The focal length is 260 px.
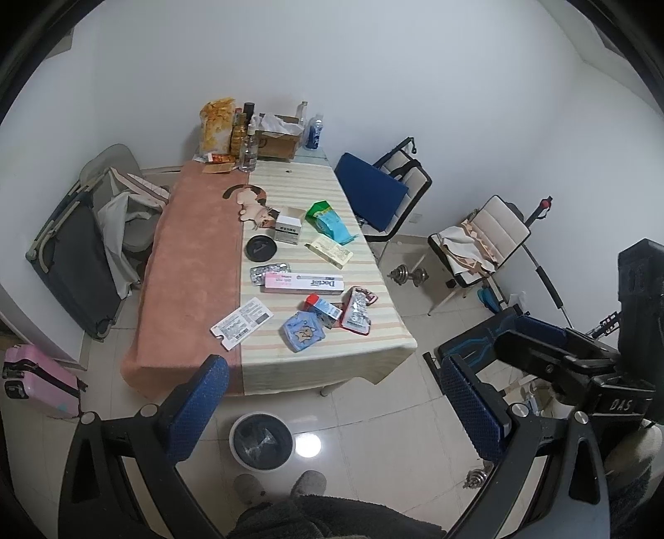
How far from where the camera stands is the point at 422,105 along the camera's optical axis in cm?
112.0

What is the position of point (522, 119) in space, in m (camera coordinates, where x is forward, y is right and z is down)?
(1.170, 1.339, -1.160)

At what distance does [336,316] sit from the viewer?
595mm

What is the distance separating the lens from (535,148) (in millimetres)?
1375

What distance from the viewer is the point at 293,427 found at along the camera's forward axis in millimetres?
1037

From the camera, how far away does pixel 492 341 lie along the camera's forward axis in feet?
4.920

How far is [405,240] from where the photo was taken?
83.04 inches

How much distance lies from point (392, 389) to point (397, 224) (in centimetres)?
91.1

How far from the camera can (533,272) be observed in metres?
1.660

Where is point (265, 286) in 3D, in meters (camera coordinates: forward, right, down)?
(0.620, -0.172, 0.013)

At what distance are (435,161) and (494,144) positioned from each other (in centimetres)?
51.2

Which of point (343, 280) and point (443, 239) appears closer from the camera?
point (343, 280)

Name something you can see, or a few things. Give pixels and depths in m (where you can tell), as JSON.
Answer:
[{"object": "blue cartoon packet", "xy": [301, 332], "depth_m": 0.565}, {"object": "table", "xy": [374, 344], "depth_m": 0.624}, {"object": "pink suitcase", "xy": [37, 379]}, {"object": "white label card", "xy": [242, 324], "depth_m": 0.556}, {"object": "red-edged foil pouch", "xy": [357, 310], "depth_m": 0.643}, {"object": "round trash bin", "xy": [262, 440], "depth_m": 0.932}]

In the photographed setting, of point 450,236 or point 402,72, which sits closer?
point 402,72

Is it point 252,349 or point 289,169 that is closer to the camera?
point 252,349

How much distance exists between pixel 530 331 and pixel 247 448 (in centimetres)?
111.4

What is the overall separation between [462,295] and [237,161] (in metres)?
1.927

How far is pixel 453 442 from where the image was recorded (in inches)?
45.58
